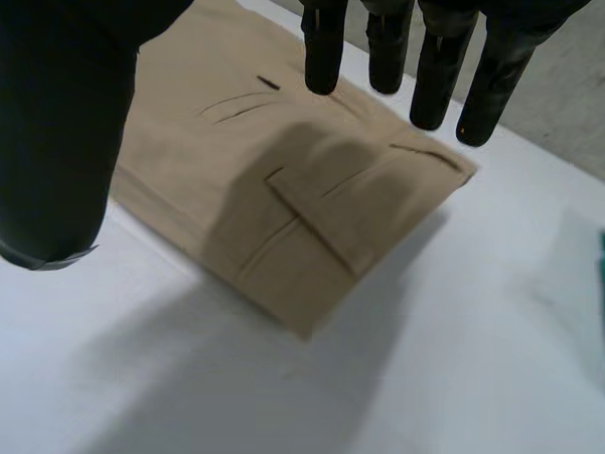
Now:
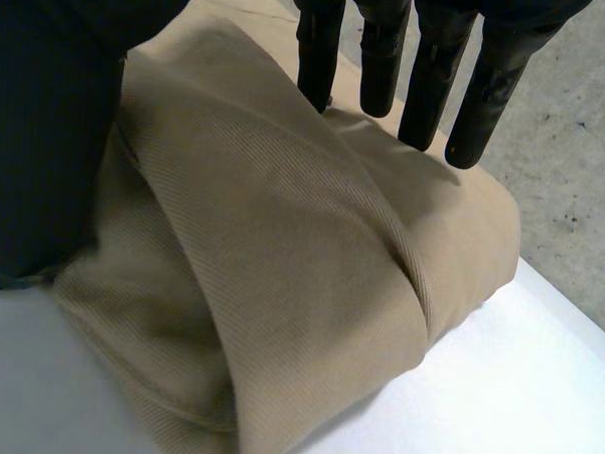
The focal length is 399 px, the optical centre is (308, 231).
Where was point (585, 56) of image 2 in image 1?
out of view
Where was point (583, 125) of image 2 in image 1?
out of view
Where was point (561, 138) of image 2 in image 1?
out of view
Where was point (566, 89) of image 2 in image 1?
out of view
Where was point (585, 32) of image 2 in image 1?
out of view
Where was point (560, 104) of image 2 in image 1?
out of view
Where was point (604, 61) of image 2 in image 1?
out of view
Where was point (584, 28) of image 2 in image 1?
out of view
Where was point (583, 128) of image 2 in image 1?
out of view
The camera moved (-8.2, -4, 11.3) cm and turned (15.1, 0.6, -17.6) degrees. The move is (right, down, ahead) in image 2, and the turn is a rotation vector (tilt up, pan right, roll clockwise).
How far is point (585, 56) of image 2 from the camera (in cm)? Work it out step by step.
Same point in image 1: out of view, so can't triangulate
Depth by eye ~ 47.7 cm
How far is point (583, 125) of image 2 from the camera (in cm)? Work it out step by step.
Same point in image 1: out of view, so can't triangulate
Depth by eye ~ 48.3 cm
